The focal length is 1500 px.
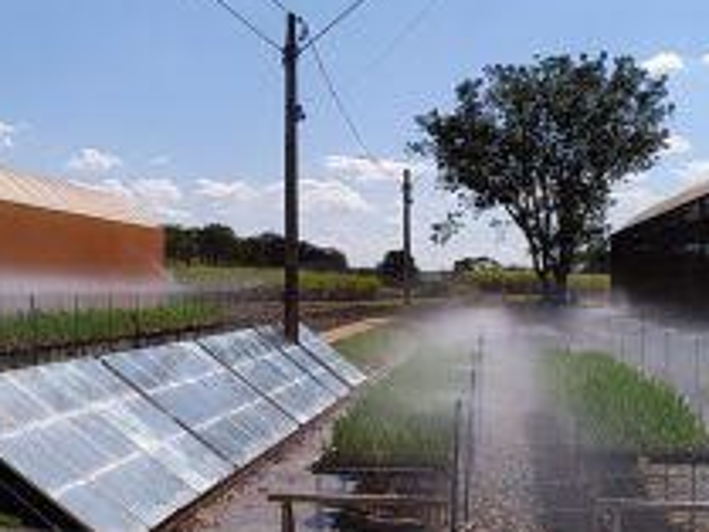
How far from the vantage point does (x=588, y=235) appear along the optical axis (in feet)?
222

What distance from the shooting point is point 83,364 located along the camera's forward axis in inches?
507

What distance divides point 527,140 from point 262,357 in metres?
47.3

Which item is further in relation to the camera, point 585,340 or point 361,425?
point 585,340

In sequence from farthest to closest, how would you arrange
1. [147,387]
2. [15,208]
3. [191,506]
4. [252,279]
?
1. [252,279]
2. [15,208]
3. [147,387]
4. [191,506]

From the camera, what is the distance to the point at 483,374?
25795mm

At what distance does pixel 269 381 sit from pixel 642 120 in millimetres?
49998

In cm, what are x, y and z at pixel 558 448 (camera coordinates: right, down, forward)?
(192, 175, 1447)

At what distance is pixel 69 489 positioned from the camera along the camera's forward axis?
961 cm

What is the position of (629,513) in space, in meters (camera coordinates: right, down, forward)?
(2.03, 1.85, 11.33)

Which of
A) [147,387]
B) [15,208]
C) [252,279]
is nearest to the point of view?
[147,387]

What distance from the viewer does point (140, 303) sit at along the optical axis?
129 ft

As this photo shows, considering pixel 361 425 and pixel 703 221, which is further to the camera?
pixel 703 221

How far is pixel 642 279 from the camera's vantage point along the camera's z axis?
168 ft

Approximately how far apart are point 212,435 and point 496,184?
5379cm

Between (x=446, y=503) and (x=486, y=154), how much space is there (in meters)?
56.5

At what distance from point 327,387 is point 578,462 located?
9.41 meters

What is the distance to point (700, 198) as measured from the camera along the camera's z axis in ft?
108

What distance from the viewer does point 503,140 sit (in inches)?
2608

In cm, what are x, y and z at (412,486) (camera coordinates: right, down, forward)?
(46, 178, 1218)

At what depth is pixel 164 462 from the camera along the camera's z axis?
38.7 feet

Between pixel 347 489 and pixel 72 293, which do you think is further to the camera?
pixel 72 293

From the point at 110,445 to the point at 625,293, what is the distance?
47.9m
